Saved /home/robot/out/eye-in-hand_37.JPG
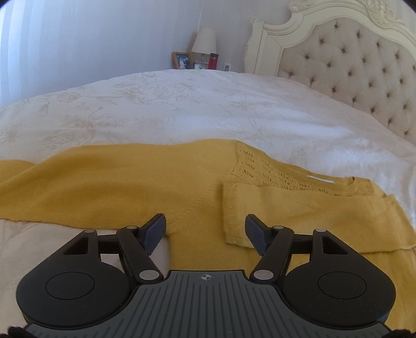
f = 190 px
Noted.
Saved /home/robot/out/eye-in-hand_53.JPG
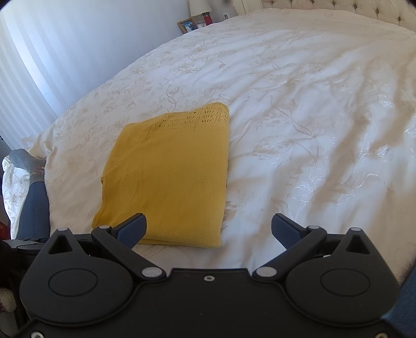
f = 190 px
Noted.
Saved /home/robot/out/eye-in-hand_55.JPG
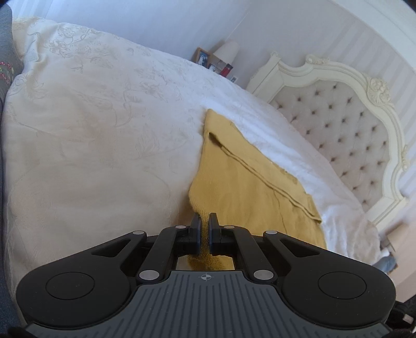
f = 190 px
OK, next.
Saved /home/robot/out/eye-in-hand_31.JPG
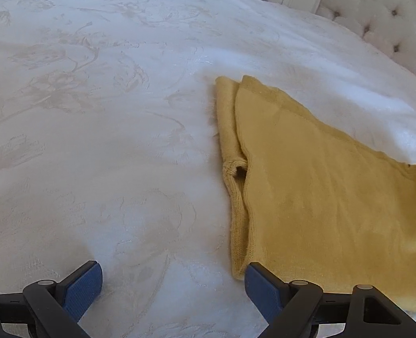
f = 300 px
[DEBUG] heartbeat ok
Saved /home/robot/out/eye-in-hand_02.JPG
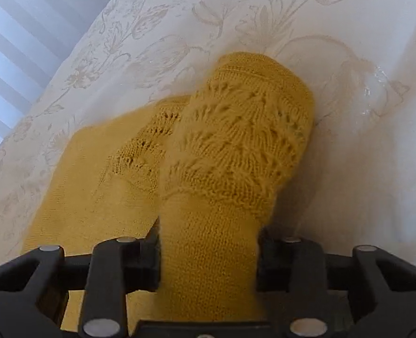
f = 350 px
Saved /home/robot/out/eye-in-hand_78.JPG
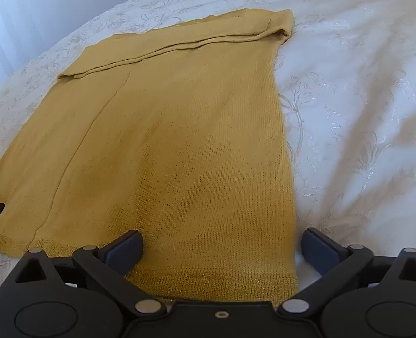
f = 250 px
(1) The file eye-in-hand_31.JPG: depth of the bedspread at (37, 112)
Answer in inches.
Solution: 7.5 inches
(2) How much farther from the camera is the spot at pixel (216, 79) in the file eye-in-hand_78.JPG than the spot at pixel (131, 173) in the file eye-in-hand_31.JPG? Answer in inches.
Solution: 1.8 inches
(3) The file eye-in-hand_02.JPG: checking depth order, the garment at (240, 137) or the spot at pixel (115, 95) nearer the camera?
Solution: The garment at (240, 137)
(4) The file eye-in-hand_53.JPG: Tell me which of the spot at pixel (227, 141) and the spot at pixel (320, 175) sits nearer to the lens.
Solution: The spot at pixel (320, 175)
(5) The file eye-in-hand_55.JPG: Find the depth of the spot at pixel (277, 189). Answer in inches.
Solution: 16.9 inches
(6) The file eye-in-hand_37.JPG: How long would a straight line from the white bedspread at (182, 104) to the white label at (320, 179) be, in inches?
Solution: 12.1 inches
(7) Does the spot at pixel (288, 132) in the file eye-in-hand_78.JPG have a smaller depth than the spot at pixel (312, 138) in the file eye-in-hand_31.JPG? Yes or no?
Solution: Yes
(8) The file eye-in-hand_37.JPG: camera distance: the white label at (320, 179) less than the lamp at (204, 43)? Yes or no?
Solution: Yes
